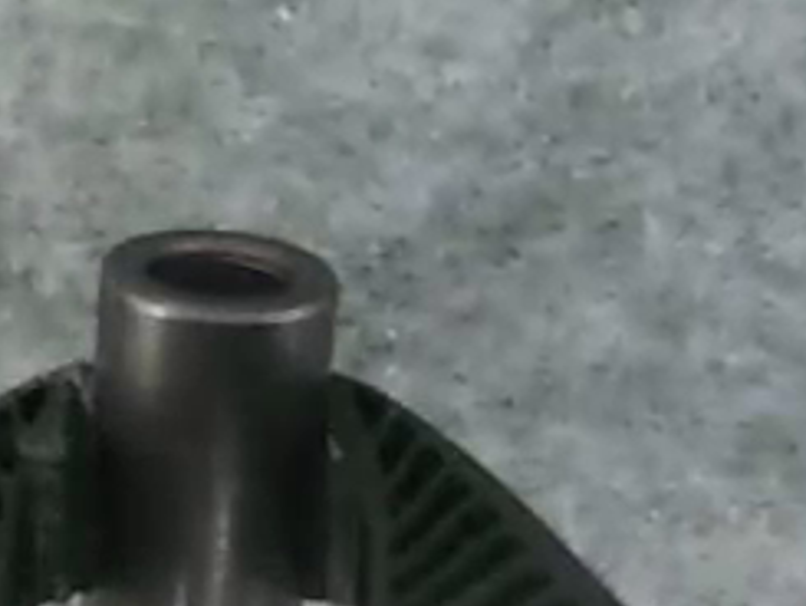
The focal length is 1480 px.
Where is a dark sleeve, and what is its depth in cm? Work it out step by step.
Pixel: (208, 512)
Edges: (95, 471), (328, 480)
Size in pixels = √((328 - 95)² + (480 - 471)²) = 233 px
True size ≈ 1.8 cm
Depth = focal length × true size / size in pixels = 1480 × 1.8 / 233 = 11.4 cm
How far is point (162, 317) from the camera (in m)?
0.11
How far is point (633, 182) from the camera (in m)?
0.13
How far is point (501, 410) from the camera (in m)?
0.14
